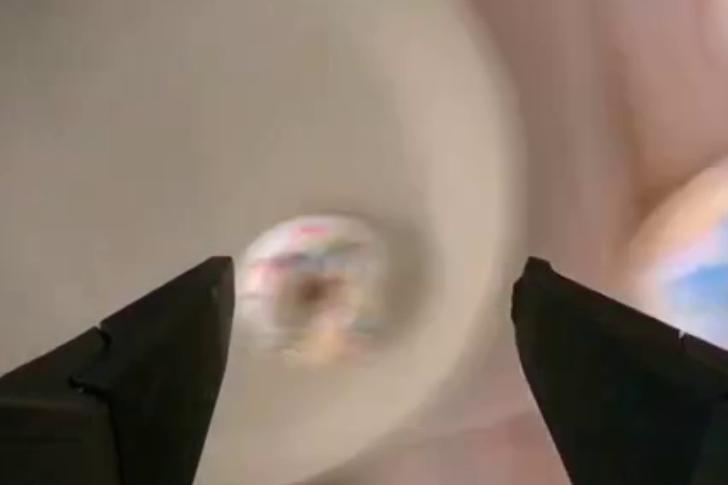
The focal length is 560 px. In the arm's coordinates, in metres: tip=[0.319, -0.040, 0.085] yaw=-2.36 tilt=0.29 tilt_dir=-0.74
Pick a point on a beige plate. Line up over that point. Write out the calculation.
Beige plate: at (40, 137)
Where the gripper would land: (368, 241)
Gap right in the image ≈ -0.106 m
Gap up in the image ≈ 0.034 m
Image right, in the arm's axes = (cos(yaw), sin(yaw)) = (cos(-2.36), sin(-2.36)) = (-0.710, -0.704)
Image up, in the arm's axes = (-sin(yaw), cos(yaw)) = (0.704, -0.710)
Move = gap right · image right + gap up · image up = -0.106 · (-0.710, -0.704) + 0.034 · (0.704, -0.710) = (0.099, 0.050) m
Target = tip + move = (0.319, -0.040) + (0.099, 0.050) = (0.418, 0.010) m
Distance to move = √(0.099² + 0.050²) = 0.111 m
Lined up before moving (within 0.02 m)? 0.111 ≥ 0.02, so no
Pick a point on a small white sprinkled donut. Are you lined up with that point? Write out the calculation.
Small white sprinkled donut: at (315, 287)
Where the gripper would land: (368, 241)
Gap right in the image ≈ -0.017 m
Gap up in the image ≈ -0.014 m
Image right, in the arm's axes = (cos(yaw), sin(yaw)) = (cos(-2.36), sin(-2.36)) = (-0.710, -0.704)
Image up, in the arm's axes = (-sin(yaw), cos(yaw)) = (0.704, -0.710)
Move = gap right · image right + gap up · image up = -0.017 · (-0.710, -0.704) + (-0.014) · (0.704, -0.710) = (0.002, 0.022) m
Target = tip + move = (0.319, -0.040) + (0.002, 0.022) = (0.321, -0.018) m
Distance to move = √(0.002² + 0.022²) = 0.022 m
Lined up (within 0.02 m)? 0.022 ≥ 0.02, so no
